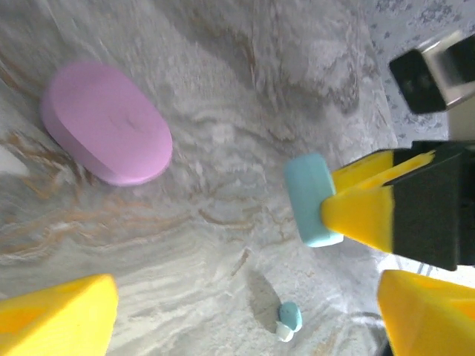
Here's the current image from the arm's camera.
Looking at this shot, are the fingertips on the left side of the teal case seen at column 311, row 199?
yes
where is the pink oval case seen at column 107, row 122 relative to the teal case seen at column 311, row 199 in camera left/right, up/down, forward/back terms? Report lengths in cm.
9.6 centimetres to the left, 3.5 centimetres up, 4.1 centimetres back
